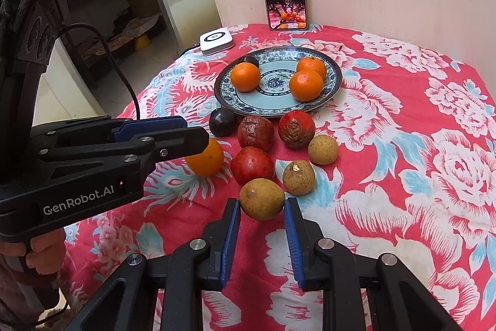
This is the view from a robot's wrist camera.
> If the brownish-yellow fruit at <299, 178> were nudged slightly to the right in the image, would the gap between it and the orange at <204, 164> in the photo shrink?
No.
> Would pulling the brownish-yellow fruit at <299, 178> toward the orange at <204, 164> mean dragging it to the left in the image?
Yes.
